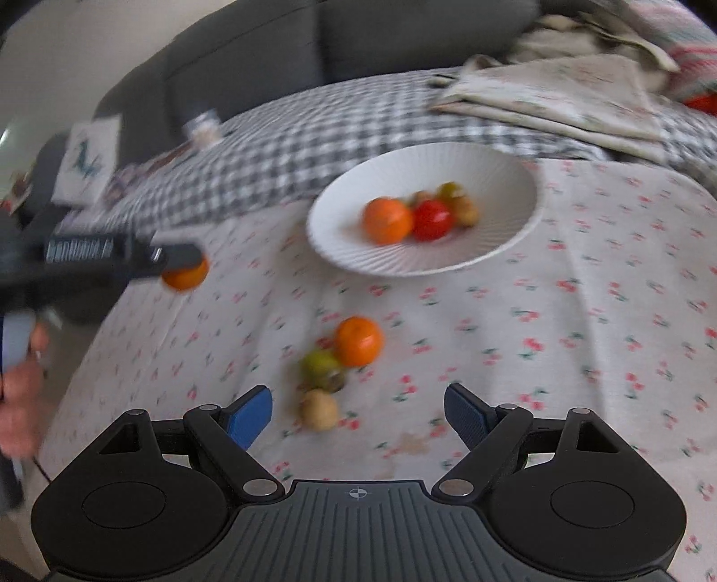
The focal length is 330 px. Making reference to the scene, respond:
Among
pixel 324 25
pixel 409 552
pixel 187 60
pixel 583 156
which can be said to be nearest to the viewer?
pixel 409 552

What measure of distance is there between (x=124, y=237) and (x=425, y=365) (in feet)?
0.638

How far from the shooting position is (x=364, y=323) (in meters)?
0.229

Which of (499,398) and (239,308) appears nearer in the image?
(499,398)

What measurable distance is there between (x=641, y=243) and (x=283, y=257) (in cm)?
35.8

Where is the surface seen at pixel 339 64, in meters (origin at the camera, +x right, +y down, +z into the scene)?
(-0.054, -0.646, 0.709)

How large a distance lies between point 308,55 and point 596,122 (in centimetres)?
76.8

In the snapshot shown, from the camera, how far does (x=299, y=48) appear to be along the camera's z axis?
700mm

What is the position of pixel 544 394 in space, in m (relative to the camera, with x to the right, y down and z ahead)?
(0.112, 0.052, 0.177)

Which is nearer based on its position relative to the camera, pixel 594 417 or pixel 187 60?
pixel 594 417

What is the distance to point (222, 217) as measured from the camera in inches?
18.08

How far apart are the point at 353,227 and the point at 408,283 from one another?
3.23 inches

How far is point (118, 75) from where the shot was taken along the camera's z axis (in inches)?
36.52

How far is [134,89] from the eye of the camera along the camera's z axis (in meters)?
0.853

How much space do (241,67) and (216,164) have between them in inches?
22.62

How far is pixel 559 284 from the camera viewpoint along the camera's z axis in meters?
0.225

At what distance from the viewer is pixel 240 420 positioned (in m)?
0.100

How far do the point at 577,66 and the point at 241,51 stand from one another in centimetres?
88.6

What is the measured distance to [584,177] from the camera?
27.3cm

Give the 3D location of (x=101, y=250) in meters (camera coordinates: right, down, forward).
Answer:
(-0.119, -0.027, 0.119)

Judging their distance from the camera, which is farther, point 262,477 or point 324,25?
point 324,25

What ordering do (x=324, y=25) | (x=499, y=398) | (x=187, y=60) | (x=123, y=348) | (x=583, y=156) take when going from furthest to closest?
1. (x=187, y=60)
2. (x=324, y=25)
3. (x=123, y=348)
4. (x=583, y=156)
5. (x=499, y=398)

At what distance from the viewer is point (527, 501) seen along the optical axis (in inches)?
1.91
